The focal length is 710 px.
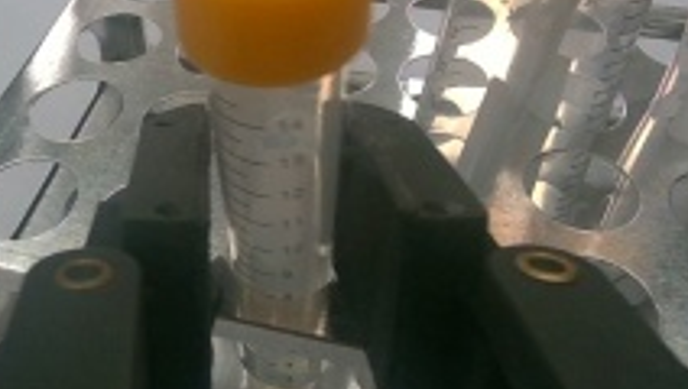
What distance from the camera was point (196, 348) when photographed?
0.08 meters

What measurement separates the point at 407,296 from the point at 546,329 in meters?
0.02

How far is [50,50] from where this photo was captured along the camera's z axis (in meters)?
0.14

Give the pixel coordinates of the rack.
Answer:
[73,128]

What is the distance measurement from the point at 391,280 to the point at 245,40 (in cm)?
3.3

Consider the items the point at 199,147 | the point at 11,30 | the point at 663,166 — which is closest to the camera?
the point at 199,147

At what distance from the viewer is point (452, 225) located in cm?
7.7

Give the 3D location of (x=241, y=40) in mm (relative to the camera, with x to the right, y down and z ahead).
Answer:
(-9, -14, 61)

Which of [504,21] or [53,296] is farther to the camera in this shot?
[504,21]

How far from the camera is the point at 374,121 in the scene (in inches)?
3.74

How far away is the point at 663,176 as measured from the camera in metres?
0.13

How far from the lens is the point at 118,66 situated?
14.0 cm

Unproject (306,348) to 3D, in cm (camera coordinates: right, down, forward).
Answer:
(-0.5, 2.1, 9.6)

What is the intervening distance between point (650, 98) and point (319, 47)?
0.328 ft

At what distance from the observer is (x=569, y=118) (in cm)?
12.8

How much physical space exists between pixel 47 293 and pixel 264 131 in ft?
0.09

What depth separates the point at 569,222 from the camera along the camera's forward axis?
123 millimetres

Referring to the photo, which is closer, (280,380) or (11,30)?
(280,380)
